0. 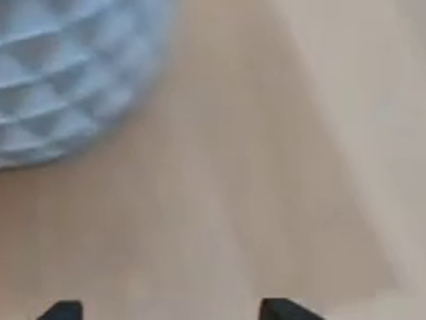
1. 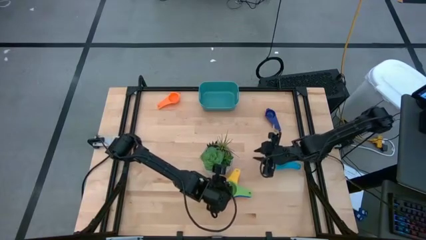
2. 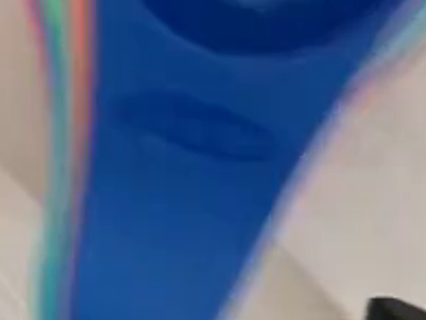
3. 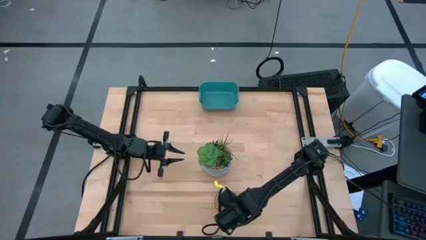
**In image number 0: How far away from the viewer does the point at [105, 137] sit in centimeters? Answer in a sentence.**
Its depth is about 24.6cm.

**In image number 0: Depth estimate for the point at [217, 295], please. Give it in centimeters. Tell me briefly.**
22.1cm.

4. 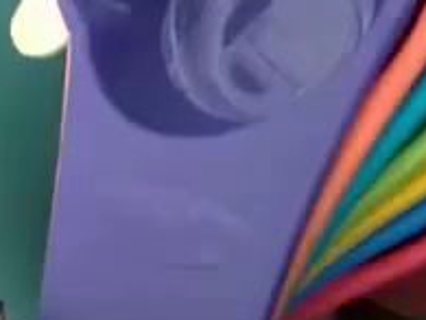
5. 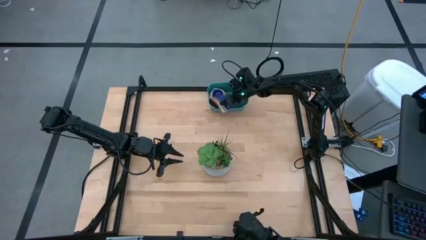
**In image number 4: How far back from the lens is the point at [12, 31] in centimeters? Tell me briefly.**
Estimated at 14.5cm.

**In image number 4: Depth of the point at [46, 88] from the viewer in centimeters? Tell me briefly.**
Depth: 15.0cm.

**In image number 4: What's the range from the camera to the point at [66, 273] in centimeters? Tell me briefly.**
Roughly 9.6cm.

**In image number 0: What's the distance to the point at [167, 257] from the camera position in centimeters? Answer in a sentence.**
I'd estimate 22.6cm.

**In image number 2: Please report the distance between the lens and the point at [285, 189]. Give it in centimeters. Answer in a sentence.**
The depth is 12.8cm.

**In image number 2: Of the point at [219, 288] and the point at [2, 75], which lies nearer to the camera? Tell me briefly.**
Should be the point at [219, 288].

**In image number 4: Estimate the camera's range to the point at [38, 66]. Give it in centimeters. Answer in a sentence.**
I'd estimate 14.9cm.

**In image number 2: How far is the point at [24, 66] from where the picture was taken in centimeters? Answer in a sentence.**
The camera is 19.2cm from the point at [24, 66].

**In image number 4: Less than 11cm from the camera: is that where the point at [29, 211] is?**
no

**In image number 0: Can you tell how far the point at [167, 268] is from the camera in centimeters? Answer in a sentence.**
It's about 22.4cm away.

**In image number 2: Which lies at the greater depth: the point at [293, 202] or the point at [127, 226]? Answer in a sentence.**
The point at [293, 202], it's more distant.

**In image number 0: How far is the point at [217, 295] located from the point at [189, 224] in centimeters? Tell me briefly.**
roughly 2.5cm

